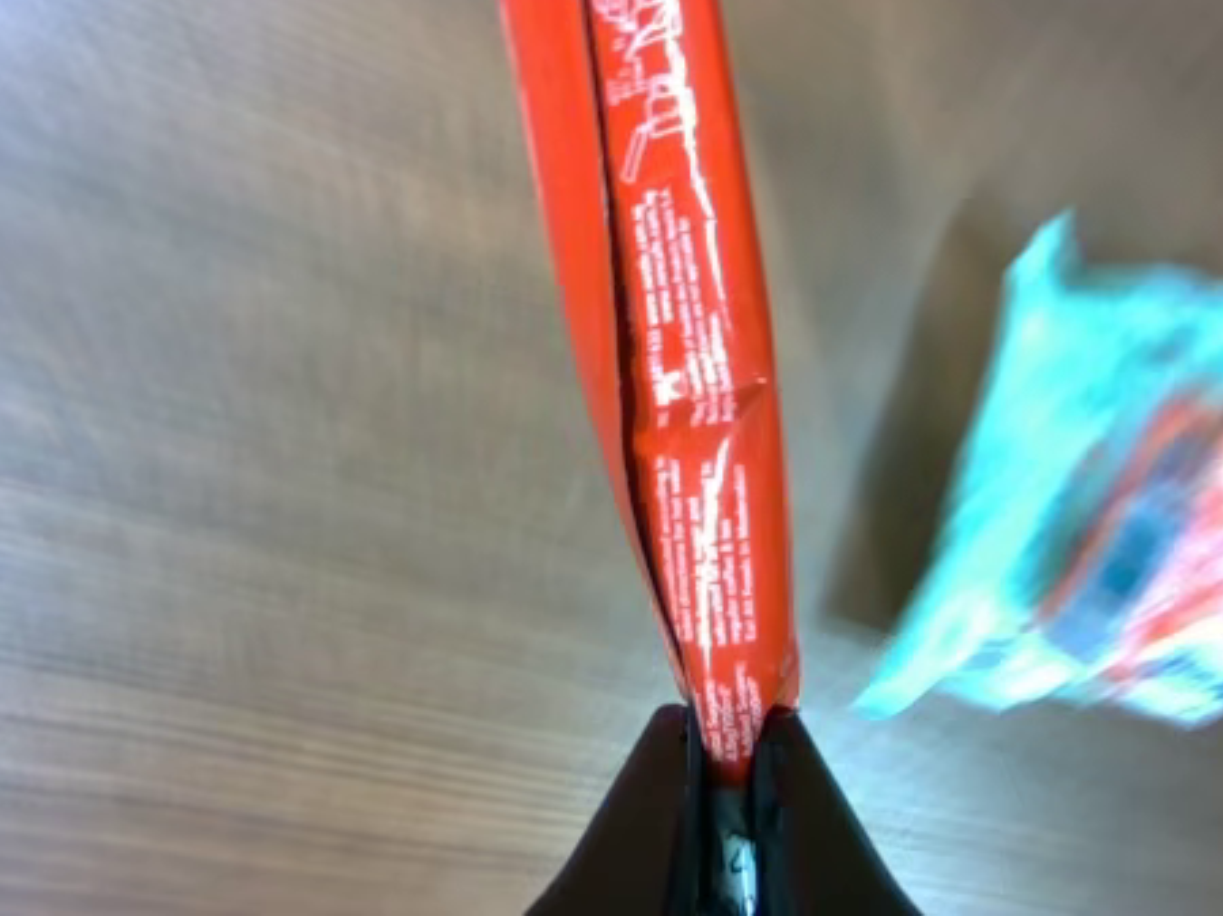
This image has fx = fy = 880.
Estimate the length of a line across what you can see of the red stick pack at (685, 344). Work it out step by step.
Actual span ~ 1.8 cm
Edge pixels: (580, 367), (766, 328)
Apparent span = sqrt((766 - 580)**2 + (367 - 328)**2) = 190 px
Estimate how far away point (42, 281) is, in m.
0.18
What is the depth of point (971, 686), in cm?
23.9
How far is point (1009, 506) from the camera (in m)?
0.21
